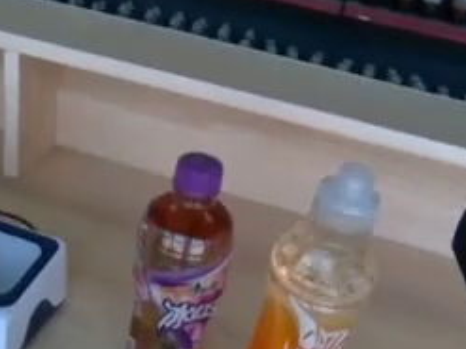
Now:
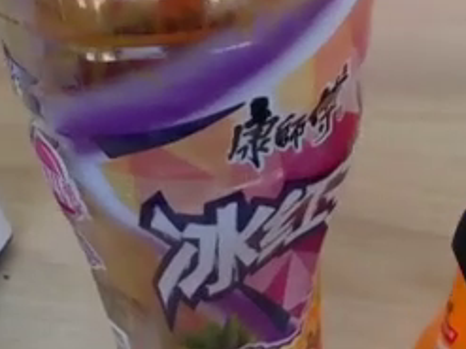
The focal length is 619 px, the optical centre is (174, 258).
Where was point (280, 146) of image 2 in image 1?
[201, 292]
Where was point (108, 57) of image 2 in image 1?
[167, 264]
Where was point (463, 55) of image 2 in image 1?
hidden
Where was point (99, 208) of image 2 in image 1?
[150, 296]
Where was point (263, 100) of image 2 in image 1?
[199, 282]
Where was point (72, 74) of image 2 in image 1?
[157, 265]
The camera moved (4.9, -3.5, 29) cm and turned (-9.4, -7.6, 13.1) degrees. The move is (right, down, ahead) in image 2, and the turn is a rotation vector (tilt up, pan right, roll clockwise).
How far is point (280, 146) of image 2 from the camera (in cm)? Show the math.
Same point in image 1: (201, 292)
Lens distortion: small
Corrected for the turn = (201, 292) rotated by (9.4, 7.6, -13.1) degrees = (280, 174)
Shift in y = 174 − 146 = 28 px
Pixels from centre = 174 − 258 = -84 px
Depth = (focal length × move down − pixels from centre × move ahead) / shift = (619 × (-3.5) − (-84) × 29) / 28 = (-2166.5 − (-2436)) / 28 = 269.5 / 28 = 9.6 cm
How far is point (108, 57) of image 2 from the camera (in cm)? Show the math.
Same point in image 1: (167, 264)
Lens distortion: small
Corrected for the turn = (167, 264) rotated by (9.4, 7.6, -13.1) degrees = (239, 154)
Shift in x = 239 − 108 = 131 px
Pixels from centre = 239 − 174 = 65 px
Depth = (focal length × move right − pixels from centre × move ahead) / shift = (619 × 4.9 − 65 × 29) / 131 = (3033.1 − 1885) / 131 = 1148.1 / 131 = 8.8 cm
